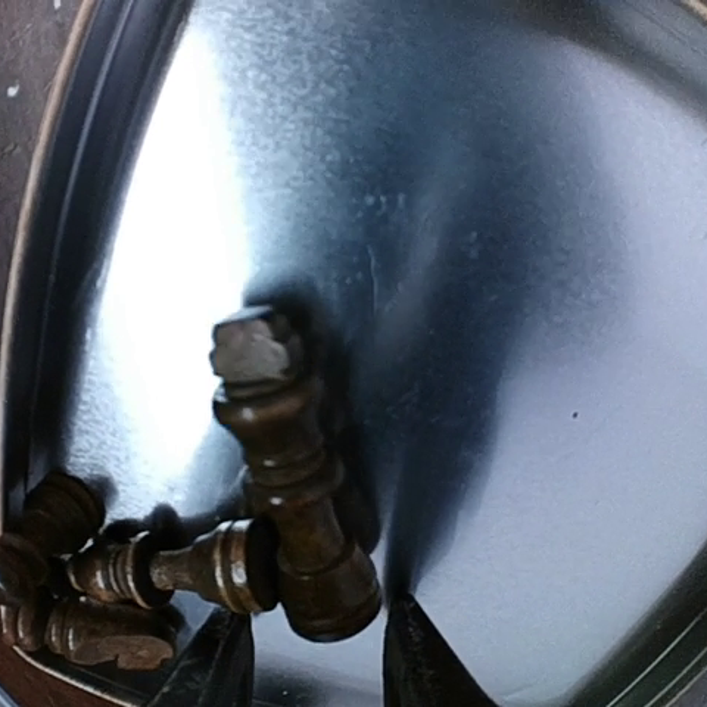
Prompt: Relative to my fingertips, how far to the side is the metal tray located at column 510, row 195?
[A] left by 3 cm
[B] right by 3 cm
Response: [B] right by 3 cm

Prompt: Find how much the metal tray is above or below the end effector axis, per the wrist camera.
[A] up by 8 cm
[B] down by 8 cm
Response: [A] up by 8 cm

